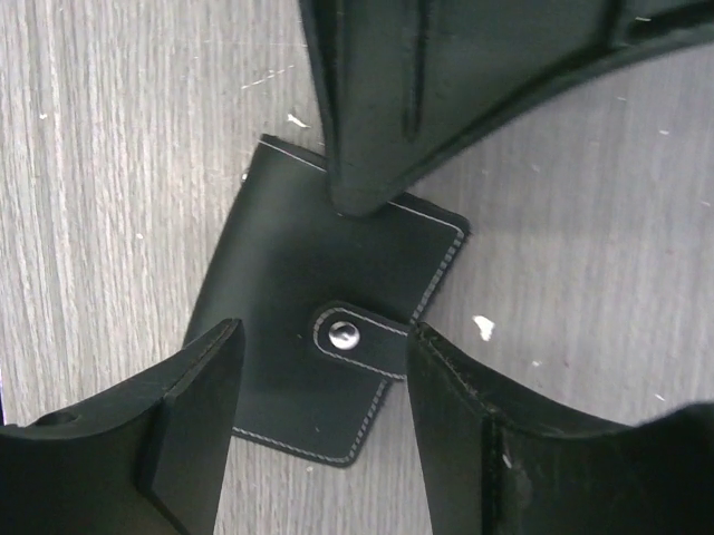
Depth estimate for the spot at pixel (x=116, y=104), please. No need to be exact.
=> Around 17 cm.
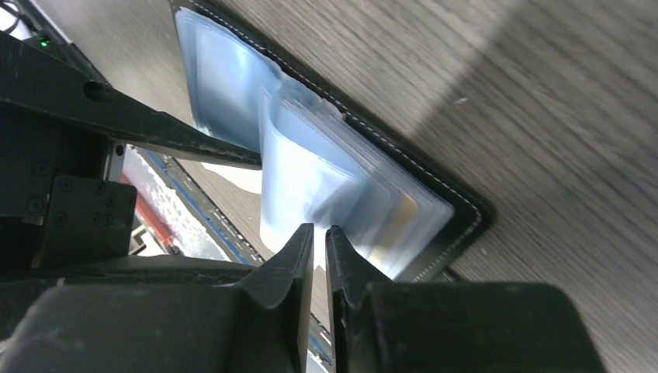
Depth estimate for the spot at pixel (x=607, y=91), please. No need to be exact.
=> Around 6 cm.
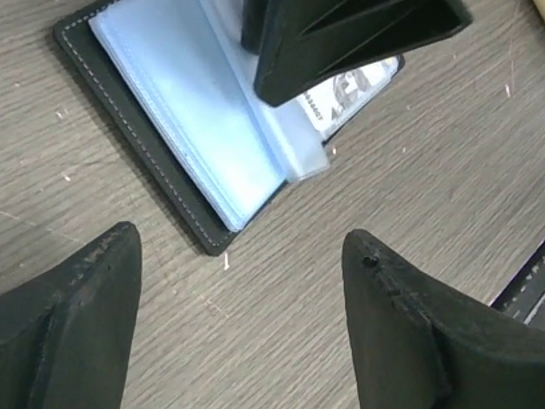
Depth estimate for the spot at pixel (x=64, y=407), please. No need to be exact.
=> Around 9 cm.
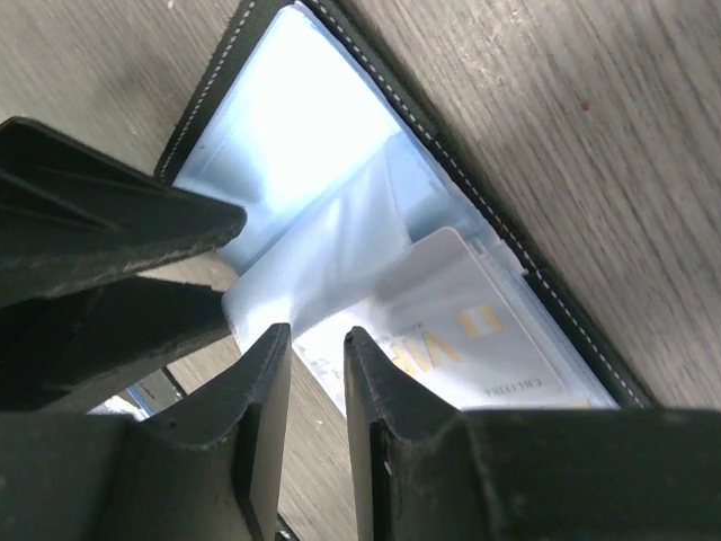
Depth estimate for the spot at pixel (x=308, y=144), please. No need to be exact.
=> Around 13 cm.
